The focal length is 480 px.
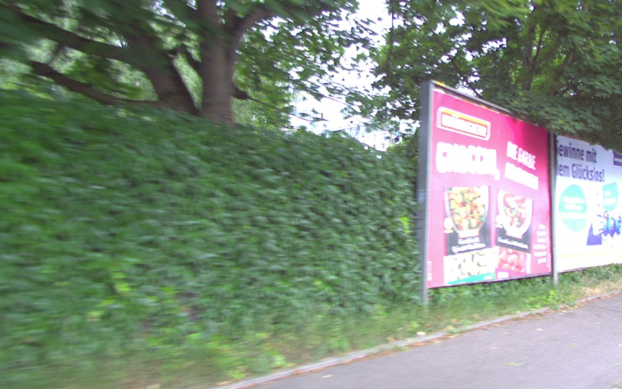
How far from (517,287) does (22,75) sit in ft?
23.6

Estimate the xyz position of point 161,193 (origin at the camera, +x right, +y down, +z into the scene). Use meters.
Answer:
(-1.30, 0.00, 4.28)

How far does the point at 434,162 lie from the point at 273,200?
2453mm

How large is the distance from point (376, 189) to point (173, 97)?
102 inches

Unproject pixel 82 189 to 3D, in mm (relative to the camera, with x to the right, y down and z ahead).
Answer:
(-1753, -31, 3827)

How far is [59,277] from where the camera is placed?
3.63 meters

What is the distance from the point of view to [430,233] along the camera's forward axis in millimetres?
6224

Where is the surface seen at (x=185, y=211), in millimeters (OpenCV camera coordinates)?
(-1115, 150, 4369)

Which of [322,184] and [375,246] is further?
[375,246]

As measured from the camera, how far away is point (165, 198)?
427cm

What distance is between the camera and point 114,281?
3.81m

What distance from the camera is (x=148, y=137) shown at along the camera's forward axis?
4.38 meters

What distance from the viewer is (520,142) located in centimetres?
779

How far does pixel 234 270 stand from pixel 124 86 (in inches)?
112

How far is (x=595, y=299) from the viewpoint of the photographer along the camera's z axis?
7.43 metres

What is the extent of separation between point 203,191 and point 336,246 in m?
1.61

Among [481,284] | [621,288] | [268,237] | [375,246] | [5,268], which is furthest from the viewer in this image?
[621,288]

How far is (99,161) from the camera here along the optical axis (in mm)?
3942

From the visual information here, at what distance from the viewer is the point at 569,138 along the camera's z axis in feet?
29.4

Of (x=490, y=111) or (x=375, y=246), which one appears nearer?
(x=375, y=246)

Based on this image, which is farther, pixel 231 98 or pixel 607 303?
pixel 607 303

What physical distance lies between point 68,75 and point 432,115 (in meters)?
4.17

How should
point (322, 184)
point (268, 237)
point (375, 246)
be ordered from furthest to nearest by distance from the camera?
1. point (375, 246)
2. point (322, 184)
3. point (268, 237)
